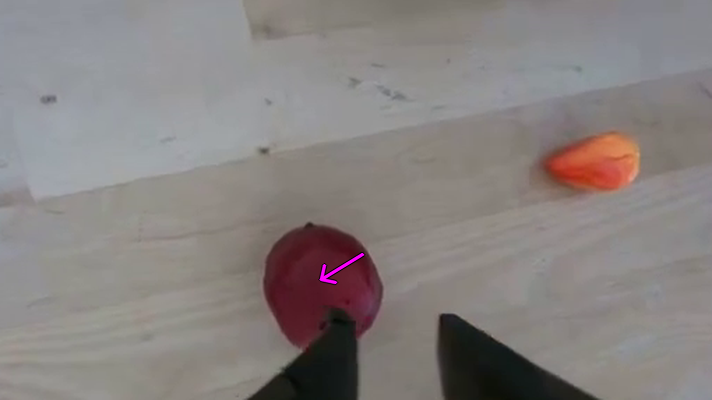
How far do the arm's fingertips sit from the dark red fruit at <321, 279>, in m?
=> The dark red fruit at <321, 279> lies roughly 0.054 metres from the fingertips.
